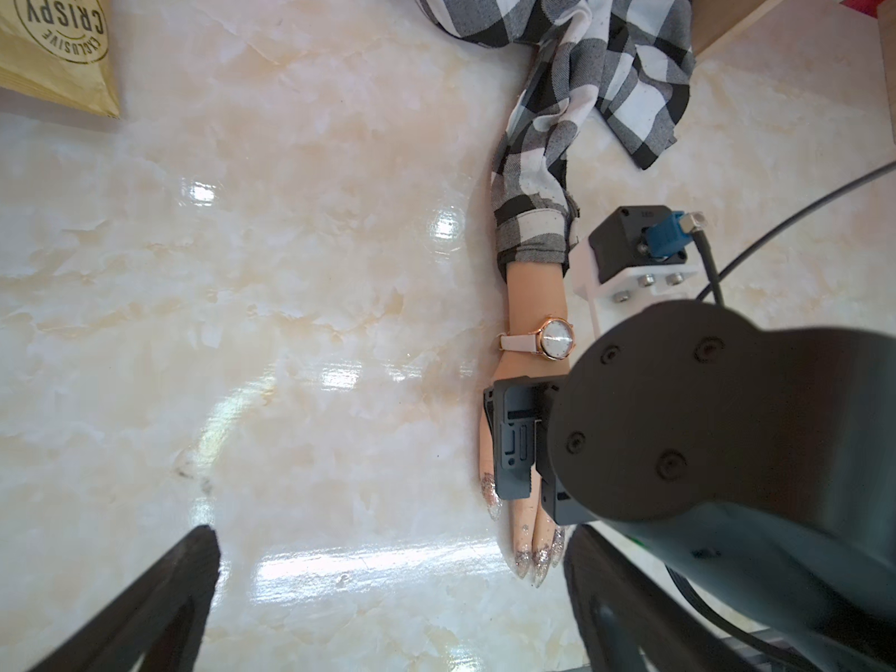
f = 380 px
If you cut the photo in half but wanted to keep the part of the chip bag at column 31, row 47, which half would you throw away, left or right? -> Right.
If you stood beside the camera facing the same way as the lens, which side is the chip bag at column 31, row 47 on, left or right? -> Left.
